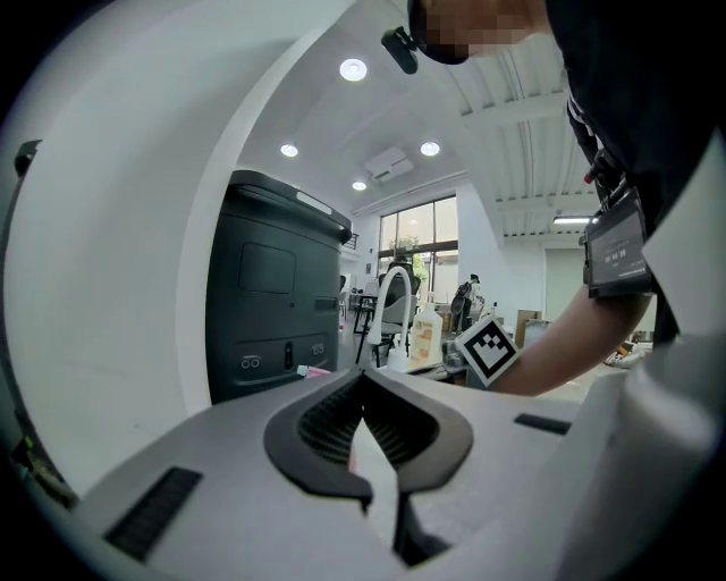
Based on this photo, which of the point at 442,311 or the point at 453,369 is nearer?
the point at 453,369

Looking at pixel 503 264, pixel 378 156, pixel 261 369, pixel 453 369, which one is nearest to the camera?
pixel 453 369

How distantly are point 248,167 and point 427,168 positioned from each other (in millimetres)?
5659

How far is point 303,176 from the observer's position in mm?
5148

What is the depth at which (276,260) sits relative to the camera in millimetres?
434

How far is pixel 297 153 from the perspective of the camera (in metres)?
4.248

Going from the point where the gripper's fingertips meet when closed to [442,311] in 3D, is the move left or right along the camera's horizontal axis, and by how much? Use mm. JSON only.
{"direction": "right", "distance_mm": 2302}

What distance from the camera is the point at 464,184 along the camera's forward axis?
4.553m

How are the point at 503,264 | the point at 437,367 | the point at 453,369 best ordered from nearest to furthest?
the point at 453,369 < the point at 437,367 < the point at 503,264

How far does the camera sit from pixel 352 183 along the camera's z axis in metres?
5.809

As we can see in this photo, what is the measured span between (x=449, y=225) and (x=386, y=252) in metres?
2.657

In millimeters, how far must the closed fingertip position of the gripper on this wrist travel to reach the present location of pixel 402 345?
430

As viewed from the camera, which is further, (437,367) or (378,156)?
(378,156)

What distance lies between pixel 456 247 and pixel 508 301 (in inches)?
88.52

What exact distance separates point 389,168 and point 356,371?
6.187 meters

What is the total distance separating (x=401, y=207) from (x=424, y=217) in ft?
3.784

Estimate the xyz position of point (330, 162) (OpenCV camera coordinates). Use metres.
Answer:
(-1.034, -4.132, 4.773)

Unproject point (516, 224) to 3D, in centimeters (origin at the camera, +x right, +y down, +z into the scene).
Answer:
(353.7, -150.6, 299.3)

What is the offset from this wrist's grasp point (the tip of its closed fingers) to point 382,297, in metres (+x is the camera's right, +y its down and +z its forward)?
(0.034, -0.036, 0.239)

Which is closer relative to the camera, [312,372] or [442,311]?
[312,372]

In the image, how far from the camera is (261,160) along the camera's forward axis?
160.59 inches

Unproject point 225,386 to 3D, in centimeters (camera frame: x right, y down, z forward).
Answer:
(-34.7, 24.5, 32.9)

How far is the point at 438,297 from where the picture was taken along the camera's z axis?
5.324 m

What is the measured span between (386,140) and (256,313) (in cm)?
546.4

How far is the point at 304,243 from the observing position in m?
0.506

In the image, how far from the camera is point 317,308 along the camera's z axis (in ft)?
1.843

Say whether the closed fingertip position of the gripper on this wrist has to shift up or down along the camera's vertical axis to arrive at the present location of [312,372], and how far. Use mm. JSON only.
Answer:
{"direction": "down", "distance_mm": 81}
